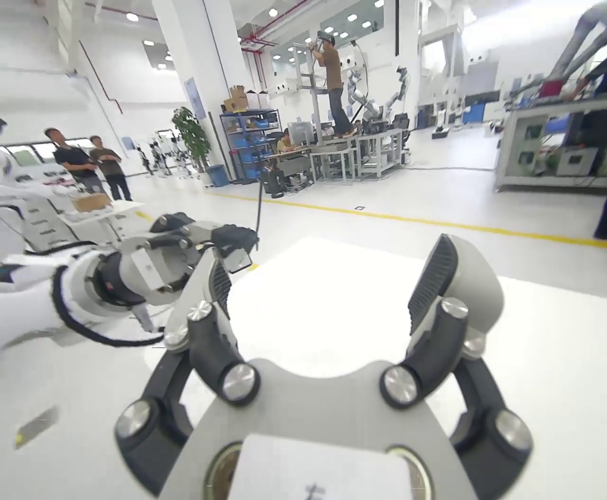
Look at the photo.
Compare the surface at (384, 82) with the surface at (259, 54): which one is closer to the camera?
The surface at (384, 82)
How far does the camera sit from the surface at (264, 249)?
About 2.27m
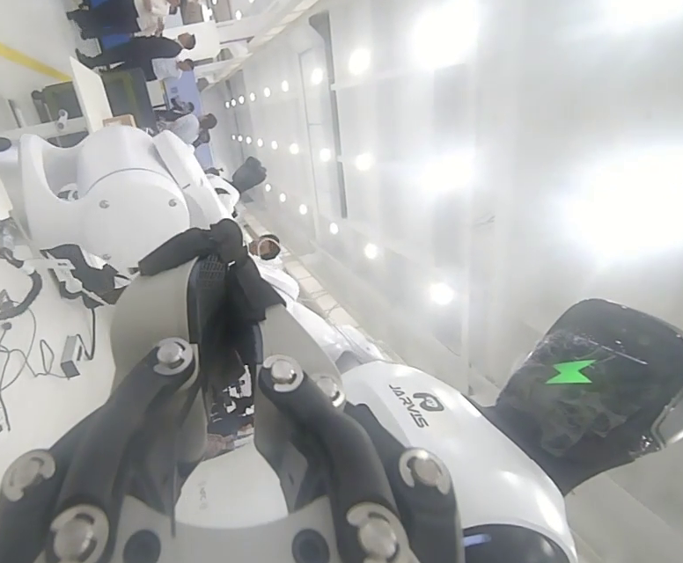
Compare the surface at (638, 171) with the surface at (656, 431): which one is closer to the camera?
The surface at (656, 431)
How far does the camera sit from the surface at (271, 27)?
About 6.47m
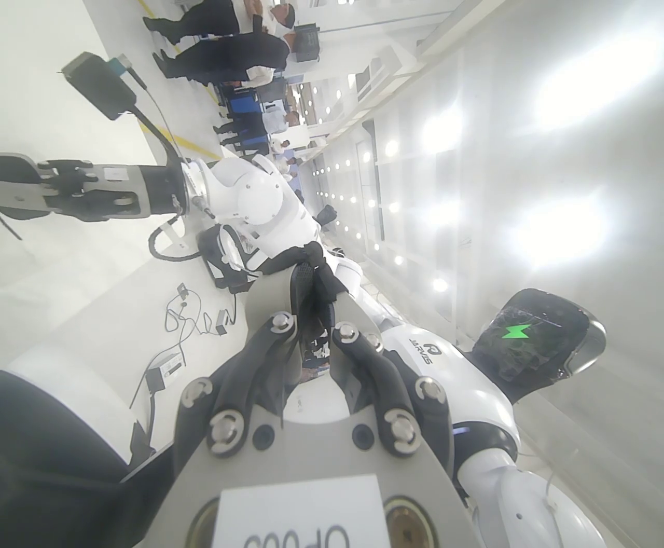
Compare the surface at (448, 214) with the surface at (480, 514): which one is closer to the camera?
The surface at (480, 514)
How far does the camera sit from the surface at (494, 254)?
About 4.15m
